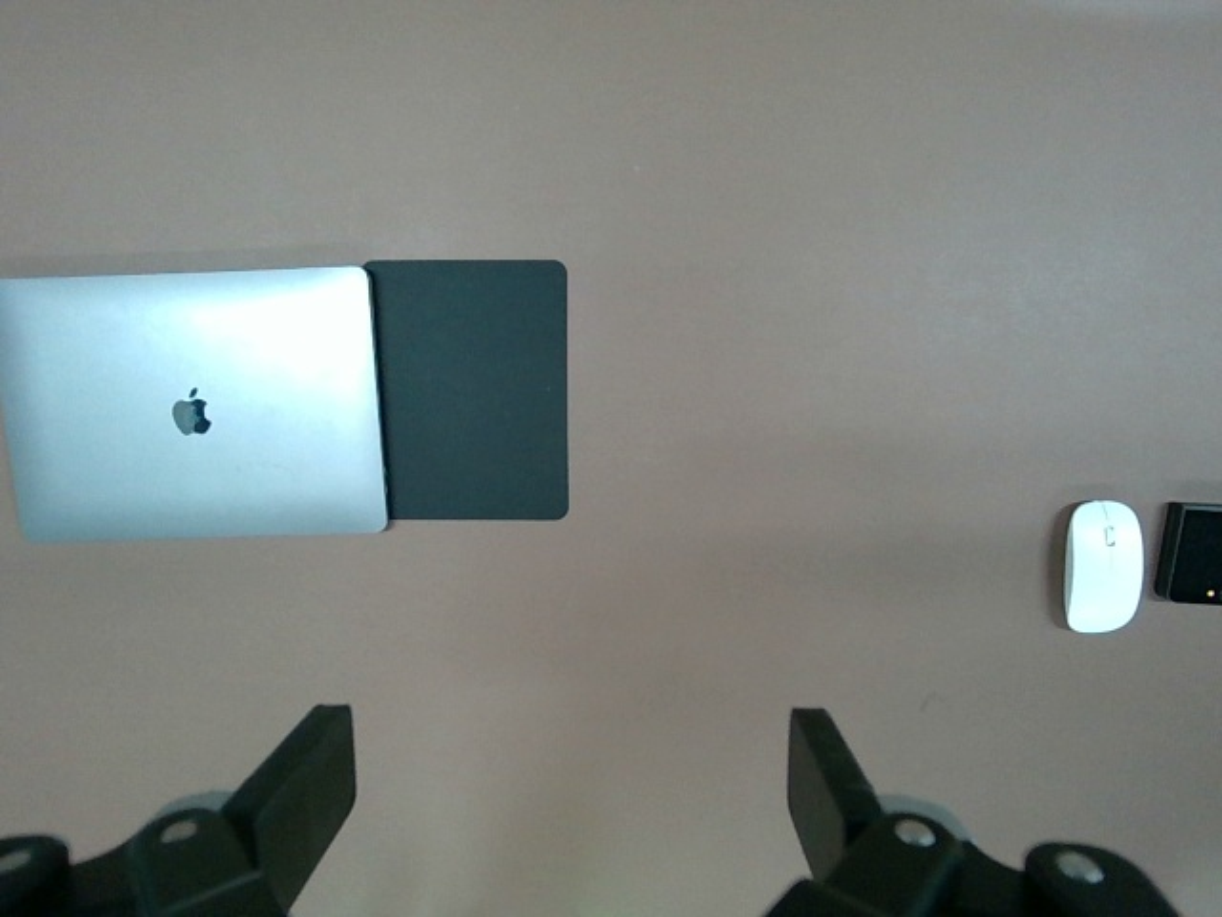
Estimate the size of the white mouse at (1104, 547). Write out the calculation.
Physical span ≈ 10.9 cm
Endpoints: (1104, 501), (1104, 631)
Span in pixels = 631 - 501 = 130 px
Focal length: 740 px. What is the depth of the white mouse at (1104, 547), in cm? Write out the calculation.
Distance = focal length × physical span / span in pixels = 740 × 10.9 / 130 = 62.0 cm
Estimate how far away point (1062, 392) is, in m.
0.598
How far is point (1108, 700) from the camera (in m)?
0.638
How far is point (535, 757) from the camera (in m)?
0.641
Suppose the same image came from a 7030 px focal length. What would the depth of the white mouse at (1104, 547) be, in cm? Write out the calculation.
Distance = focal length × physical span / span in pixels = 7030 × 10.9 / 130 = 589.4 cm
